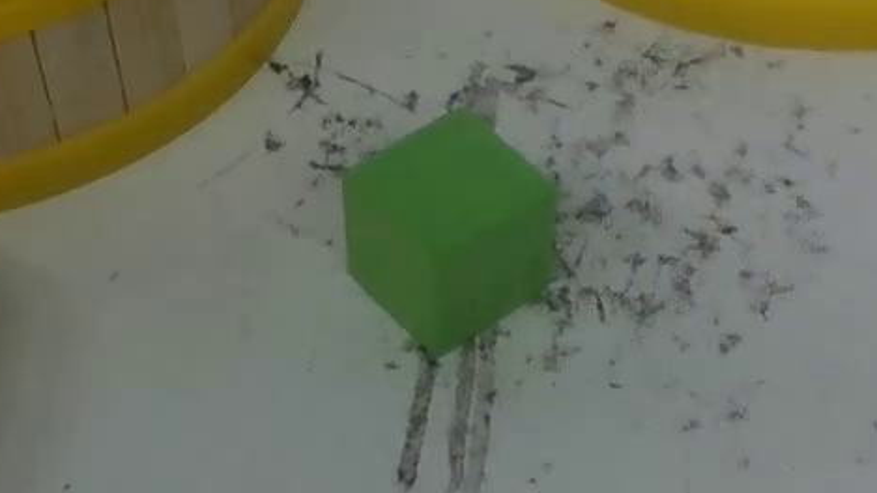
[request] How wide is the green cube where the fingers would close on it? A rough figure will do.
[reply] About 0.05 meters.
